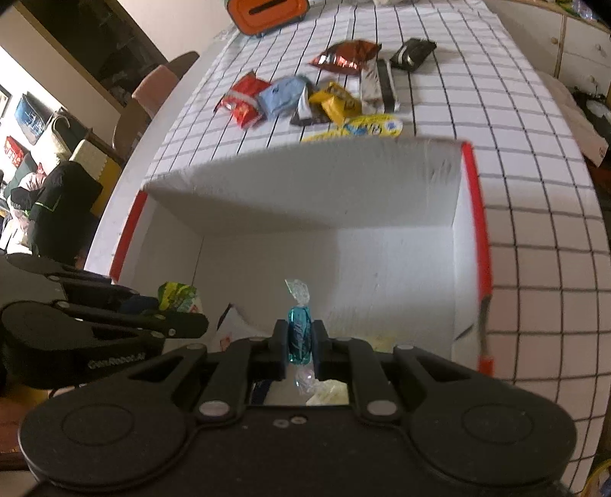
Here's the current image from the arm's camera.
Question: Please estimate how far the blue candy at (299, 337) lies from the open white box at (382, 214). (in centimeters) No need to be exact. Use a full sentence.
Answer: Between the blue candy at (299, 337) and the open white box at (382, 214), the distance is 14 cm.

Question: Please estimate how far the surface at (412, 88) lies from the surface at (130, 284). (in centimeters) No need to be exact. Use a full sentence.
Answer: Between the surface at (412, 88) and the surface at (130, 284), the distance is 40 cm.

Question: Please estimate how far the surface at (424, 140) lies from the surface at (73, 120). (in centimeters) No need to be exact. Use a full sentence.
Answer: Between the surface at (424, 140) and the surface at (73, 120), the distance is 226 cm.

Question: Please estimate how far the surface at (501, 205) lies from the surface at (151, 52). (in centimeters) No need to be exact. Use a full sentence.
Answer: Between the surface at (501, 205) and the surface at (151, 52), the distance is 330 cm.

Question: camera distance: the blue candy at (299, 337) less than the open white box at (382, 214)? Yes or no?
Answer: Yes.

Question: depth of the surface at (73, 120)
(in centimeters) No need to be exact. Use a full sentence.
Answer: The camera sees the surface at (73, 120) at a depth of 135 cm.

Question: Looking at this photo, what's the depth of the surface at (130, 284) (centimeters)? No need to be exact. Use a full sentence.
Answer: From the viewpoint of this photo, the surface at (130, 284) is 22 cm away.

Question: Depth-wise, the surface at (501, 205) or the surface at (424, 140): which comes first? Use a full sentence.
Answer: The nearer to the camera, of the surface at (501, 205) and the surface at (424, 140), is the surface at (424, 140).

